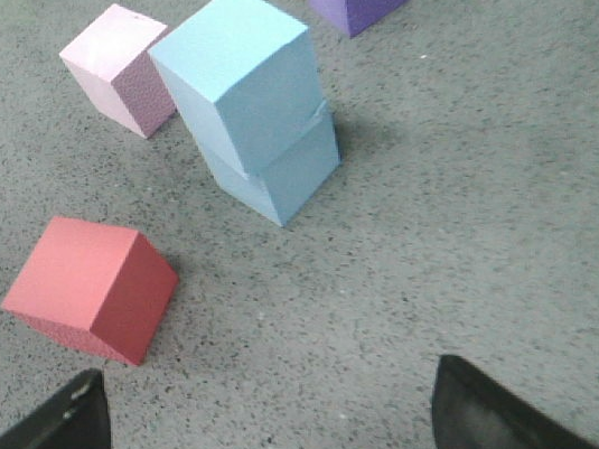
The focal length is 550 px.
**To stack the pebbled blue block at pixel (237, 65) on top of the purple cube at pixel (362, 17), which way across the picture must the pebbled blue block at pixel (237, 65) be moved, left or right?**
right

**If the pebbled blue block at pixel (237, 65) and the purple cube at pixel (362, 17) swapped places, would the pebbled blue block at pixel (237, 65) look smaller to the camera afterward?**
yes

**Told to pick the object farther right in the photo, which should the robot choose: the pebbled blue block at pixel (237, 65) or the purple cube at pixel (362, 17)?**
the purple cube

**If the gripper always grabs whichever remaining object is closest to the camera, would it grab the purple cube at pixel (362, 17) earlier than the pebbled blue block at pixel (237, 65)?**
no

